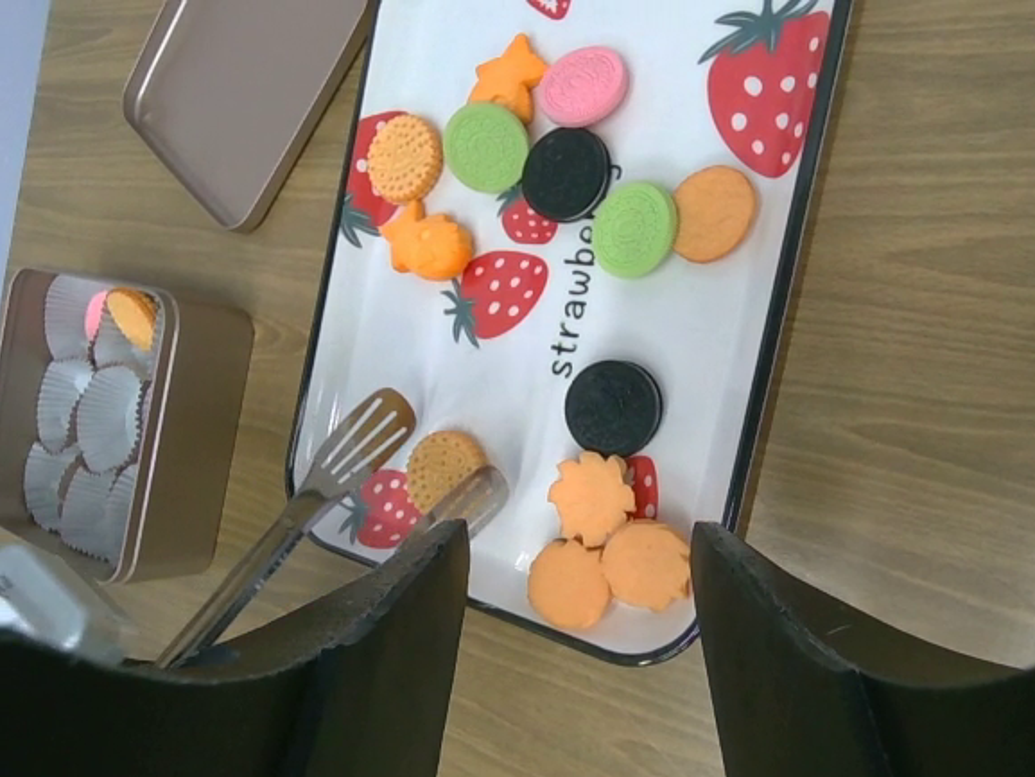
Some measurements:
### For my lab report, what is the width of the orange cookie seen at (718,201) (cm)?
I'd say 3.3 cm.

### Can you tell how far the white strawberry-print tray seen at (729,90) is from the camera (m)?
Depth: 0.310 m.

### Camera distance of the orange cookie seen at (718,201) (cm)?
30.5 cm or so.

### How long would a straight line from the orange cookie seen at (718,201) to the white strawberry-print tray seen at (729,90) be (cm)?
Around 5.2 cm, point to point.

